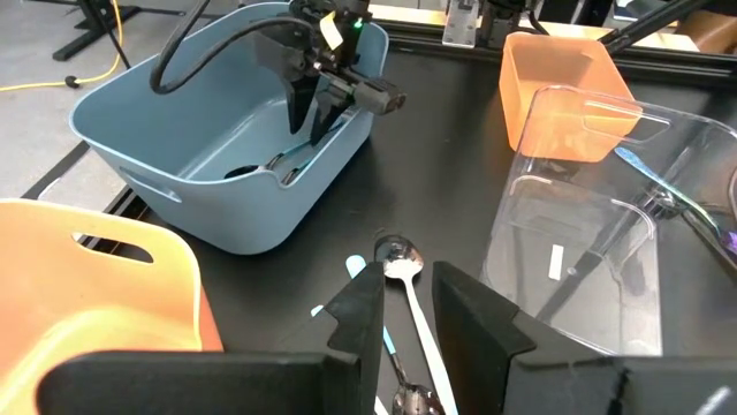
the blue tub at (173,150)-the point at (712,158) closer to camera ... The point at (712,158).
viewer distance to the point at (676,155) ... 35 cm.
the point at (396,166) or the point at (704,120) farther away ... The point at (396,166).
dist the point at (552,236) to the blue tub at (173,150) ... 41 cm.
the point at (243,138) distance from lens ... 47 cm.
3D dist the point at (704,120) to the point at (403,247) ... 29 cm.
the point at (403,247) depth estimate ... 36 cm.
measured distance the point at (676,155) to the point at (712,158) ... 3 cm.
